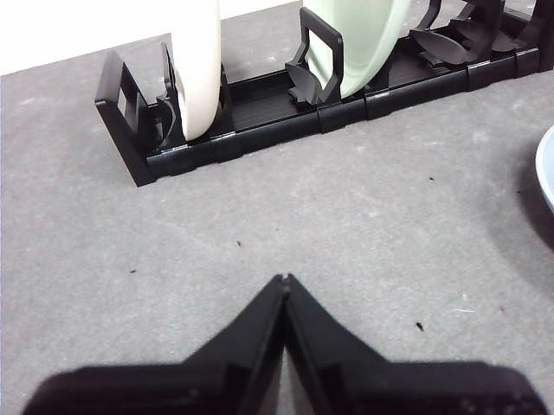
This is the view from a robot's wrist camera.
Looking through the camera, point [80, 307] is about 24.9 centimetres away.
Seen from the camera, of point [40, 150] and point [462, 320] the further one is point [40, 150].
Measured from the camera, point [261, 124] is 34.5 centimetres away.
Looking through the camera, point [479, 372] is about 5.5 centimetres away.
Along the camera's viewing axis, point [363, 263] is 24.1 centimetres out.
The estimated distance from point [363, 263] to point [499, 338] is 8.0 centimetres.
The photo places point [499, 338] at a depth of 19.3 centimetres.
